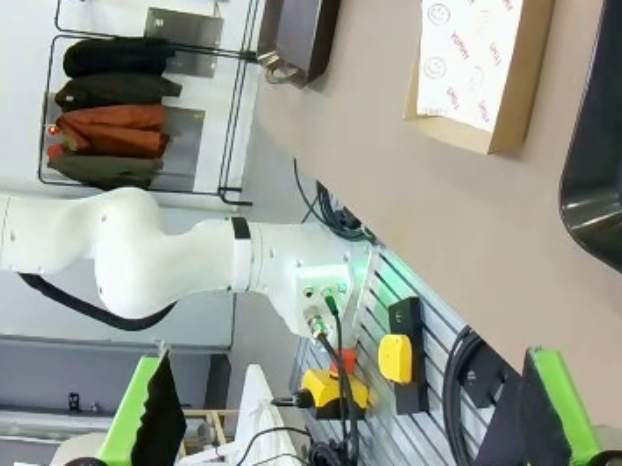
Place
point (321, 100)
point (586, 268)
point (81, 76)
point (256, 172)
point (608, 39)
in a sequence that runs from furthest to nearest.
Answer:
point (256, 172) → point (81, 76) → point (321, 100) → point (586, 268) → point (608, 39)

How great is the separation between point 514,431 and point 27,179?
4.11 meters

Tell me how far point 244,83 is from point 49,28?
1.39 m

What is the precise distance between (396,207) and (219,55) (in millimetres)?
3829

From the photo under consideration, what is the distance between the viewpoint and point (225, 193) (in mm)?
4503

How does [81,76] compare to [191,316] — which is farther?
[191,316]

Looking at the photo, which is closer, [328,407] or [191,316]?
[328,407]

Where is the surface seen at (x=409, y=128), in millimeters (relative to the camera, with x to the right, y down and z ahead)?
(90, -95, 572)

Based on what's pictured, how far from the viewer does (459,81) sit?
0.48 metres

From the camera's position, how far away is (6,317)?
4218 mm

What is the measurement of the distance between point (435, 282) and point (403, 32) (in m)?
0.24

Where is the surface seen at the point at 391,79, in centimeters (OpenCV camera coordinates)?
(7.9, -15.0, 60.8)

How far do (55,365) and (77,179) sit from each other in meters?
1.38

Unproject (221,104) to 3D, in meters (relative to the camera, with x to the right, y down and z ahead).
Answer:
(-0.621, -0.884, 4.296)

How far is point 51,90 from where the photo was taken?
3.92 metres

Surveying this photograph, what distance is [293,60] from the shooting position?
2.958ft

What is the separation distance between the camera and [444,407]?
722mm

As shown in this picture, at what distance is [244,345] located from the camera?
4.38 metres

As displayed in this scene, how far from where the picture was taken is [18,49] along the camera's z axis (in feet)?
12.36

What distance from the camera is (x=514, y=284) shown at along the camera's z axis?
420 millimetres

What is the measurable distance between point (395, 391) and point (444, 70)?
1.540 feet

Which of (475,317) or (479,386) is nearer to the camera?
(475,317)

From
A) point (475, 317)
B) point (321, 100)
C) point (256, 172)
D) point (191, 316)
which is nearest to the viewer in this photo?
point (475, 317)
